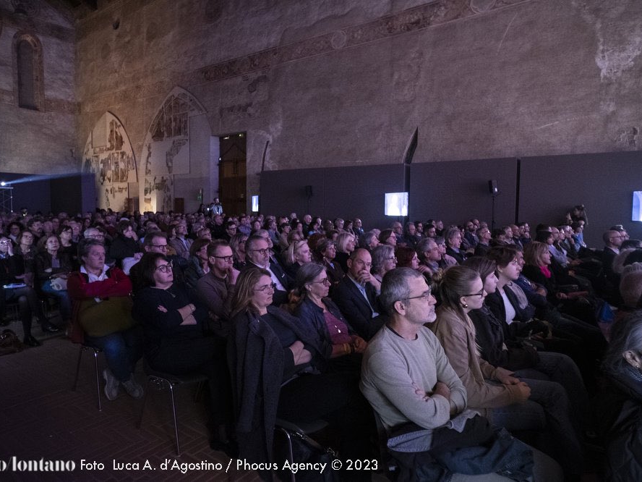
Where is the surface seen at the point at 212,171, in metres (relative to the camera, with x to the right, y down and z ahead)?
(-4.75, -3.06, 18.59)

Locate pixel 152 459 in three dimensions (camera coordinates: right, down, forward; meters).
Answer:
(-1.10, 1.43, 2.76)

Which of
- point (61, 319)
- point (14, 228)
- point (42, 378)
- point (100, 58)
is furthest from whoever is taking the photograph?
point (100, 58)

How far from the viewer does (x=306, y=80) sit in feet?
51.8

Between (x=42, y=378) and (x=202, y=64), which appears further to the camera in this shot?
(x=202, y=64)

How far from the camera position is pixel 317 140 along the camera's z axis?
15.6 m

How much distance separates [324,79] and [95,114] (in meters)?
14.8

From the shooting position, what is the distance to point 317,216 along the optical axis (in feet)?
52.0

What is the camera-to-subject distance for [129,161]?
71.8 ft

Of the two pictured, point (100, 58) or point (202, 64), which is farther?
point (100, 58)

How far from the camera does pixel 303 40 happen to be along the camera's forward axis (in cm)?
1575

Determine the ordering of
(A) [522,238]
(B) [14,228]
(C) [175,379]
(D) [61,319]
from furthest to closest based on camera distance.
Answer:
(A) [522,238] > (B) [14,228] > (D) [61,319] > (C) [175,379]

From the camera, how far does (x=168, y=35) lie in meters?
19.8

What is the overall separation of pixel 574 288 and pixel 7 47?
26.3 meters

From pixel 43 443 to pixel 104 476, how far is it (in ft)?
2.20

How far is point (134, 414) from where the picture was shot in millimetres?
3364

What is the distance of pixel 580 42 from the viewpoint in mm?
11151

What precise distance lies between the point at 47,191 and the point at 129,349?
2186 cm

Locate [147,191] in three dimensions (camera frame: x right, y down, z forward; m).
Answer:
(-8.66, -2.48, 21.08)

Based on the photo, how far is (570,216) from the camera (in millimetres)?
11383

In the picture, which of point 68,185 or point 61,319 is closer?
point 61,319

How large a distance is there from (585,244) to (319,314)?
33.2 feet

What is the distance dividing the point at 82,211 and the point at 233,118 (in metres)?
8.73
